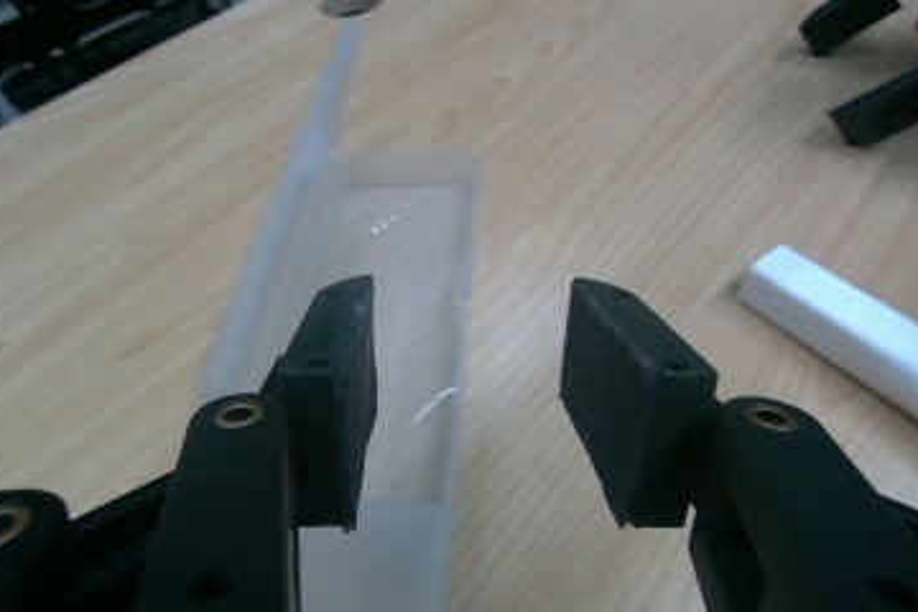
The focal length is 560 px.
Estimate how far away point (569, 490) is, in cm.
18.1
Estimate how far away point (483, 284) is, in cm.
23.8
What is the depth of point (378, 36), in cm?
38.1
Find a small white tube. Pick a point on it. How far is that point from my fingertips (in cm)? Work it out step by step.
Where the fingertips would meet: pixel (468, 343), depth ~ 11.4 cm
Small white tube: pixel (855, 330), depth ~ 18.2 cm
Ahead = object depth - fingertip depth = 18.2 - 11.4 = 6.8 cm
Right of the fingertips ~ 13.4 cm
Down from the fingertips ~ 0.0 cm
Distance = sqrt(ahead**2 + right**2 + down**2) = sqrt(6.8**2 + 13.4**2 + 0.0**2) = 15.0 cm
